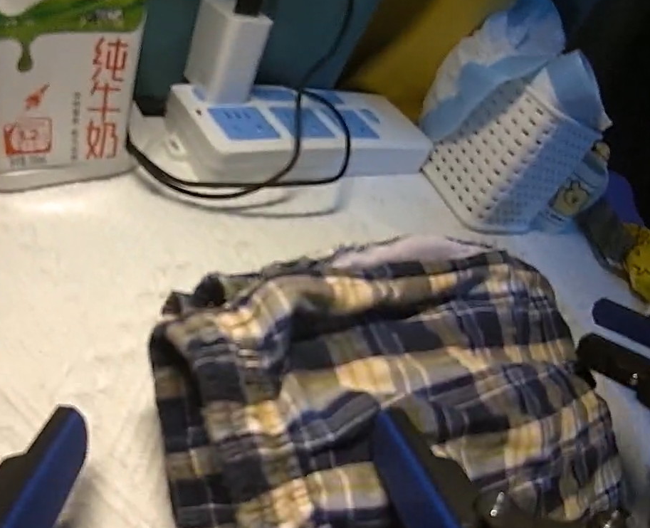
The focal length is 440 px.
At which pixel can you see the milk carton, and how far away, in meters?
(70, 62), 0.144 meters

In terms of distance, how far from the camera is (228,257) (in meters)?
0.20

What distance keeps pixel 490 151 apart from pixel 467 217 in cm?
5.2

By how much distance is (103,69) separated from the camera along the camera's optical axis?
155mm

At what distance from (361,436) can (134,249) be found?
0.413 feet

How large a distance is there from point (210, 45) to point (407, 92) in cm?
17.5

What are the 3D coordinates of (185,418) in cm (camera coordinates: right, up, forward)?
(-3.8, -4.3, 11.3)

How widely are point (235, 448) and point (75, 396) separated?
0.230 feet

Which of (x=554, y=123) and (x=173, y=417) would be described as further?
(x=554, y=123)

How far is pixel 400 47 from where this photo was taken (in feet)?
0.97

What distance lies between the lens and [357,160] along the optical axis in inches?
10.96

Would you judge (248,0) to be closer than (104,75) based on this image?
No

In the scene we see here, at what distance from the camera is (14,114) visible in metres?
0.14

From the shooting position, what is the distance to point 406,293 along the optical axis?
6.11 inches

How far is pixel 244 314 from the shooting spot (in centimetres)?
12.2

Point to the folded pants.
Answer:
(372,411)

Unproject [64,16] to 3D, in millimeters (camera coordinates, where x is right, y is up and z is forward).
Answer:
(-92, 100, 128)

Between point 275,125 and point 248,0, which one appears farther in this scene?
point 275,125

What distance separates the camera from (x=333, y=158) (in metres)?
0.26
